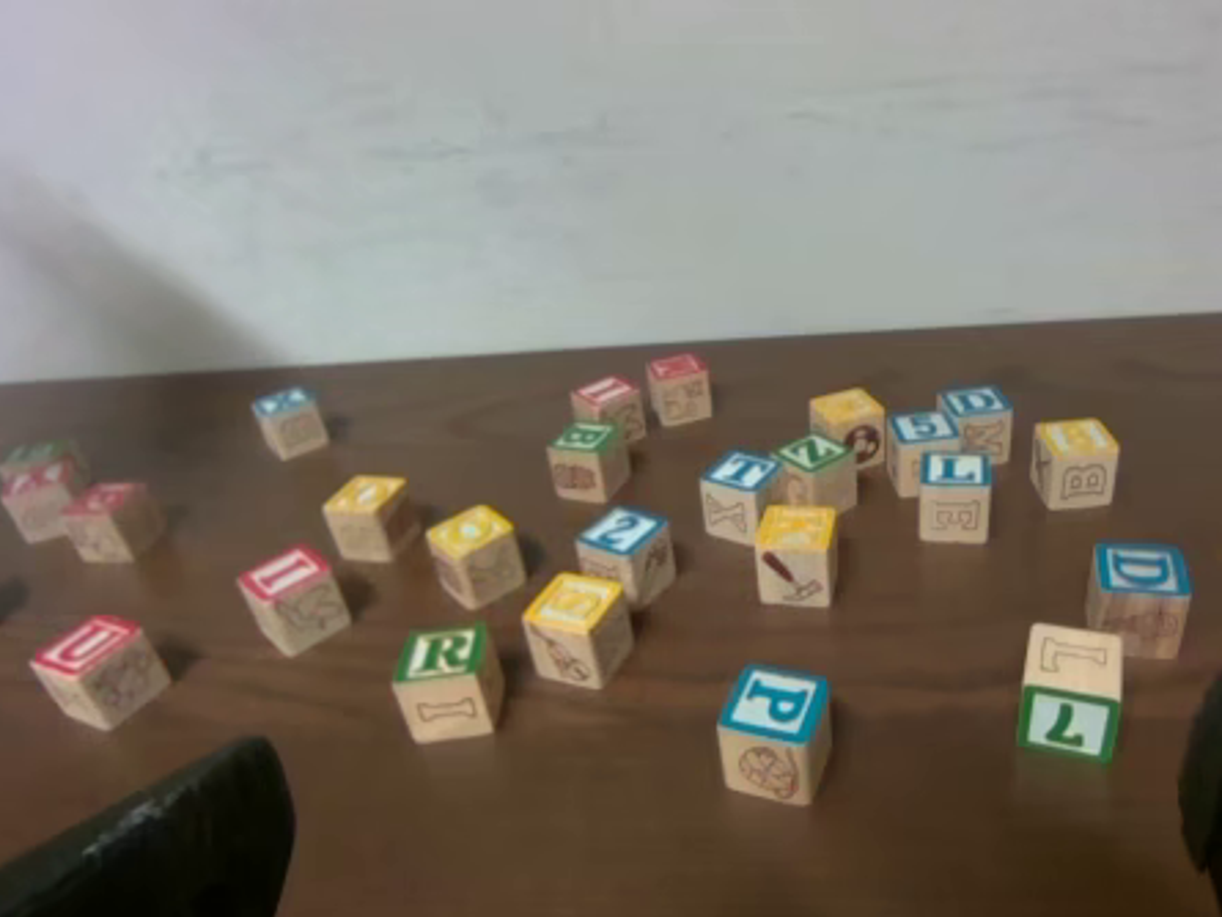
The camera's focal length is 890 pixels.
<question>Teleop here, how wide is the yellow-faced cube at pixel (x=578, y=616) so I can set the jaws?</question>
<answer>1.7 inches</answer>
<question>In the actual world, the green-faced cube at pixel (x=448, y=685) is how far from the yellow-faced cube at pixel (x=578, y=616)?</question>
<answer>2.0 inches</answer>
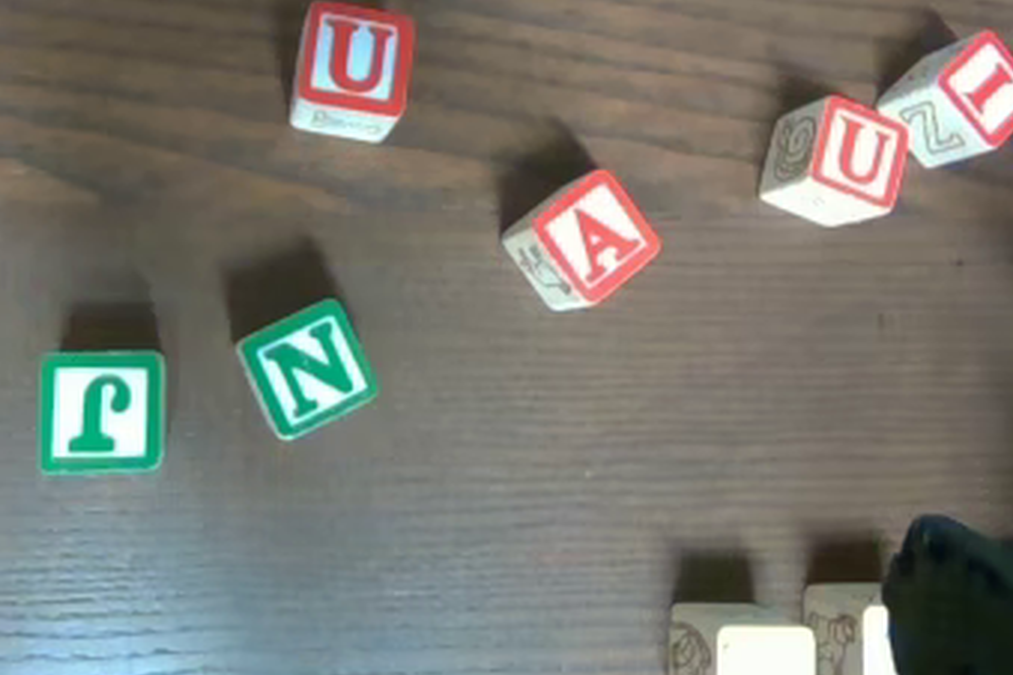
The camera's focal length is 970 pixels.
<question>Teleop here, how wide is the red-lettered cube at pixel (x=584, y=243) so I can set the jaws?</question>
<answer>1.5 inches</answer>
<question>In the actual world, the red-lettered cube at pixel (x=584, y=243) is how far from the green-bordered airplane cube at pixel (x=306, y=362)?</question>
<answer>3.4 inches</answer>
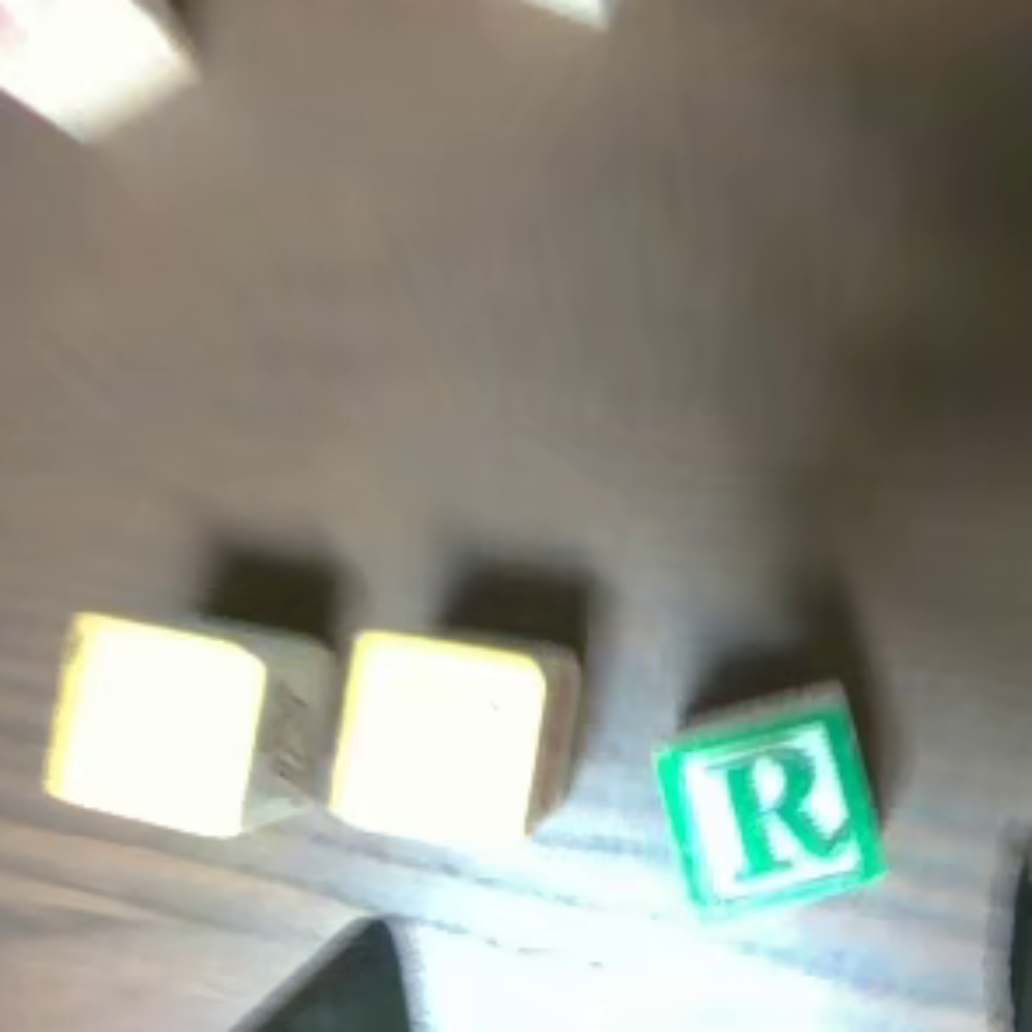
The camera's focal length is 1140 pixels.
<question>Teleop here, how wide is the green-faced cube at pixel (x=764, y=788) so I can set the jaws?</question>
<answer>1.2 inches</answer>
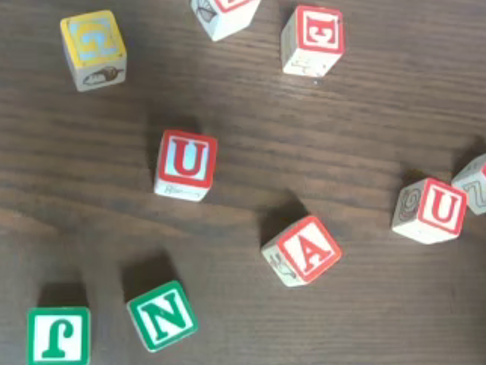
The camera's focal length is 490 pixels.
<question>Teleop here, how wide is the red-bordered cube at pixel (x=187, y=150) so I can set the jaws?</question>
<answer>1.2 inches</answer>
